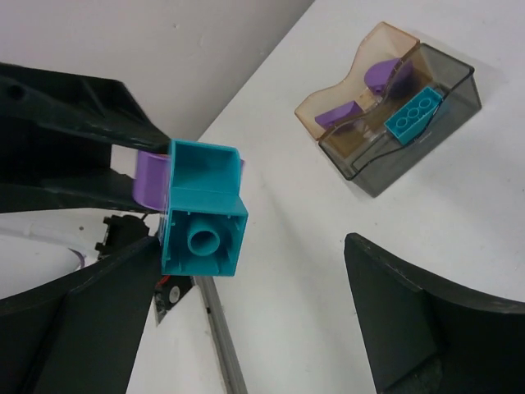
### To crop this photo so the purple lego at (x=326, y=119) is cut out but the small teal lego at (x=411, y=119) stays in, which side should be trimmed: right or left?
left

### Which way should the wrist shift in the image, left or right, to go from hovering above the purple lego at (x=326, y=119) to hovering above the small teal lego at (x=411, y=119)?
right

